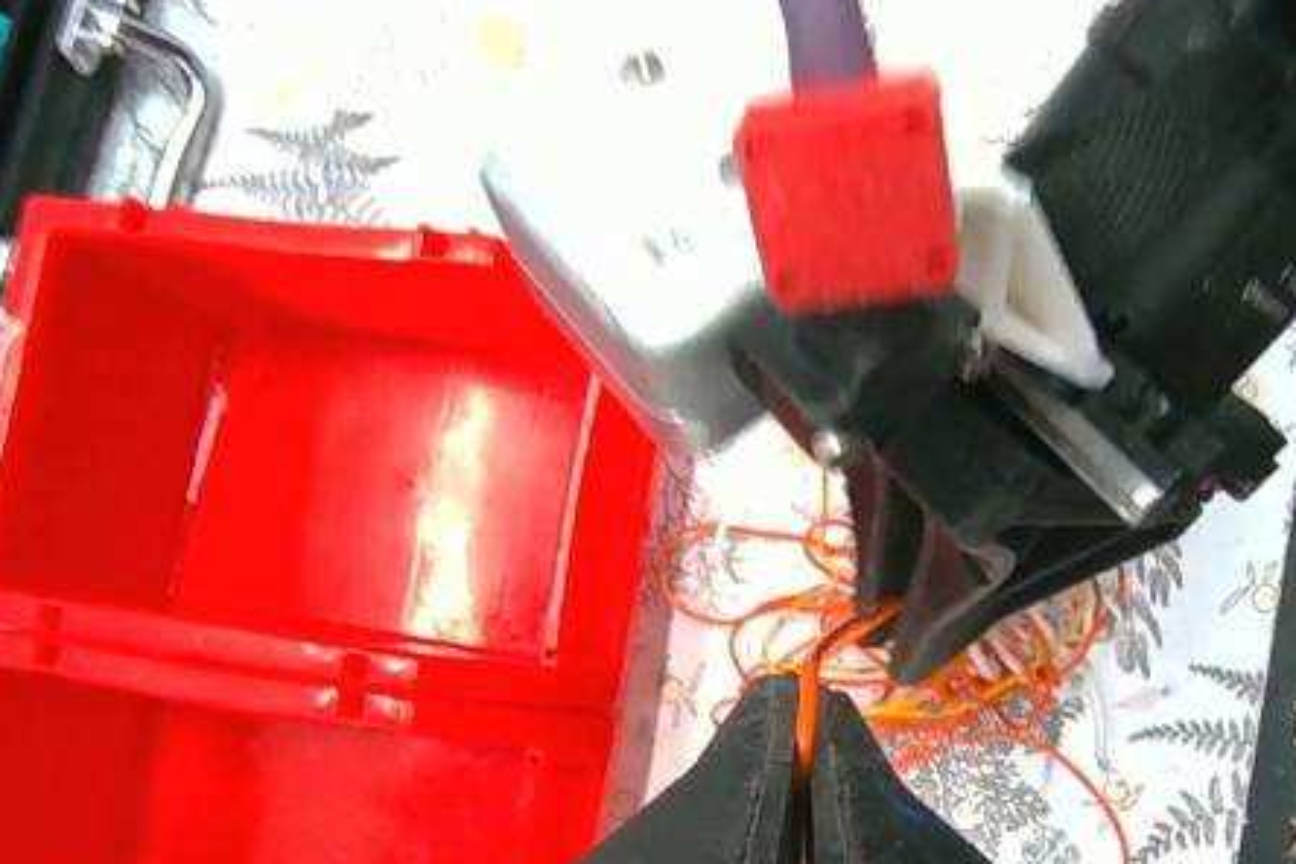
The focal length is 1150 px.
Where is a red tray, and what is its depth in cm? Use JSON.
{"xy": [322, 456], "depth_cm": 38.1}
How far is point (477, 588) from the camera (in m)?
0.37
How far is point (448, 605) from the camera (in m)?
0.37
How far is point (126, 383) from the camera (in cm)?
34.9
